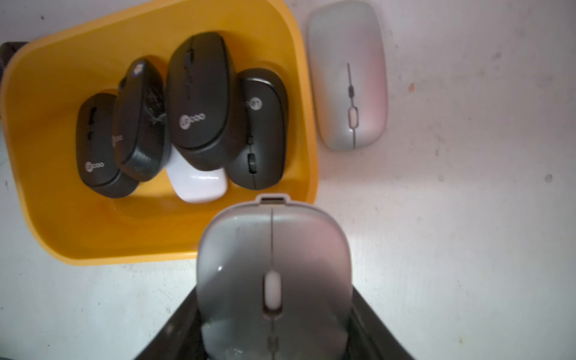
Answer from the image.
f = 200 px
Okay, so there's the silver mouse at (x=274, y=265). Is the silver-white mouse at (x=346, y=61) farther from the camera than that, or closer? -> Farther
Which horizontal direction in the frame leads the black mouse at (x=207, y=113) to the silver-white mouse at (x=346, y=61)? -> Right
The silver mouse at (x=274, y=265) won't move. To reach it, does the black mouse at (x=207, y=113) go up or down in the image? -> Down
